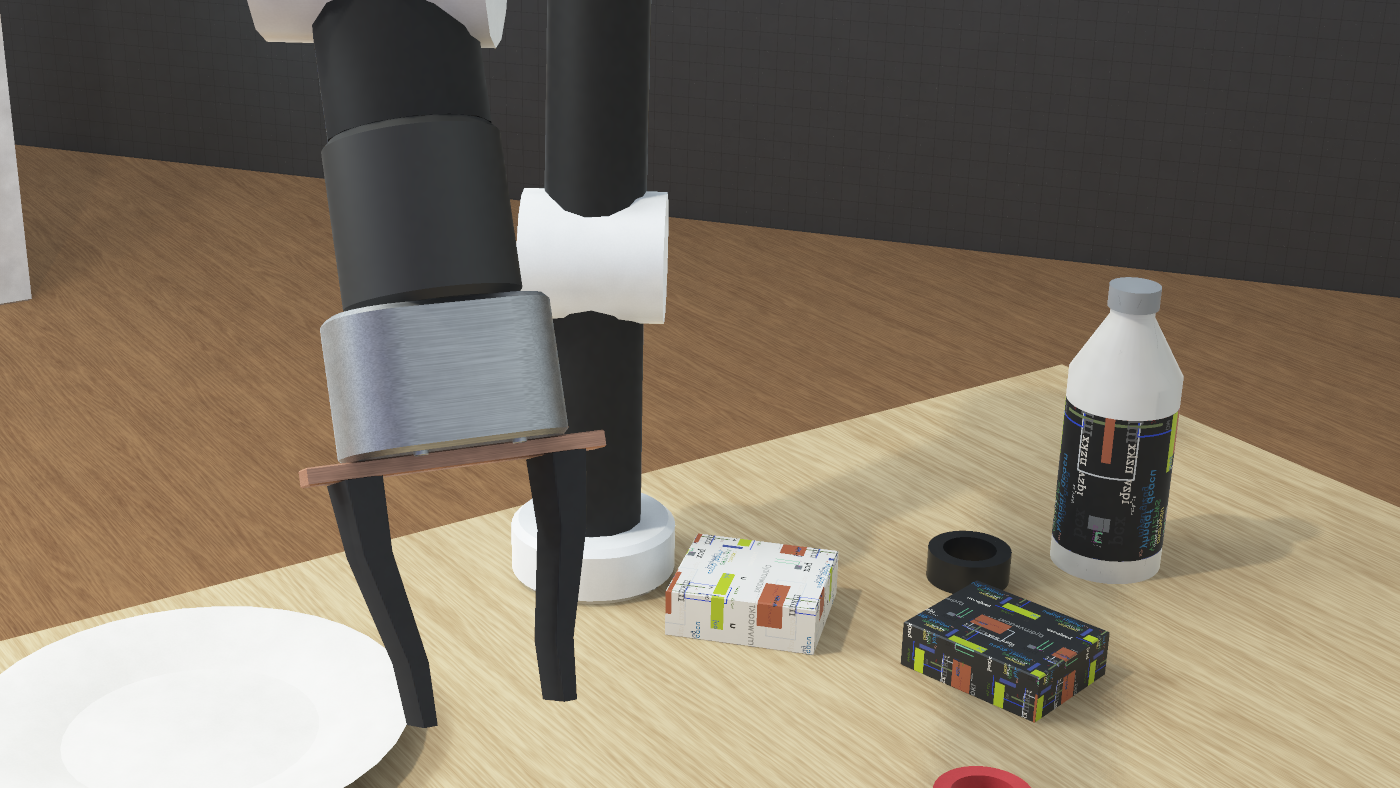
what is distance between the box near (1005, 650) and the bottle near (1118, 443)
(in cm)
16.8 centimetres.
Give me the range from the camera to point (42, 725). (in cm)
95.9 centimetres.
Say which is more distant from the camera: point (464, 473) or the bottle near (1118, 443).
Point (464, 473).
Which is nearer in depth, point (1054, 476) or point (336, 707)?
Point (336, 707).
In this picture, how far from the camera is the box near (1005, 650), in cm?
101.4 centimetres.
